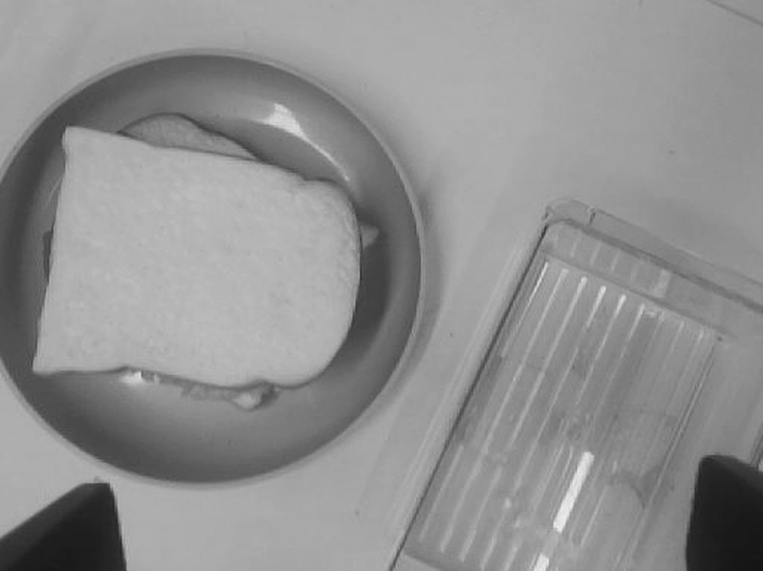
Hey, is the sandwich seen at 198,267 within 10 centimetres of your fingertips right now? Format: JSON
{"answer": false}
